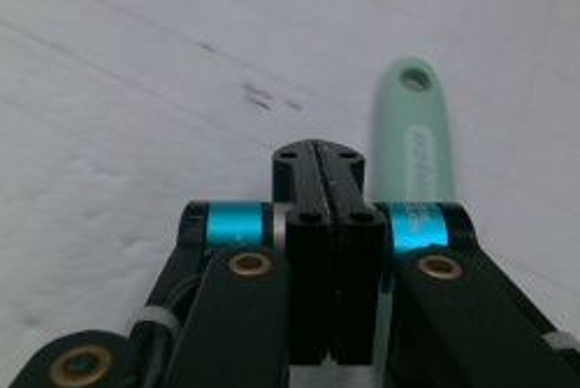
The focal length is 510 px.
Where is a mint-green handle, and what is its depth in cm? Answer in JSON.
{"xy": [414, 138], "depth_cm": 12.6}
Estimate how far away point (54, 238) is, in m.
0.113
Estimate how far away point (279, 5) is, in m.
0.147
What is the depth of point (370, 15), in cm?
14.7
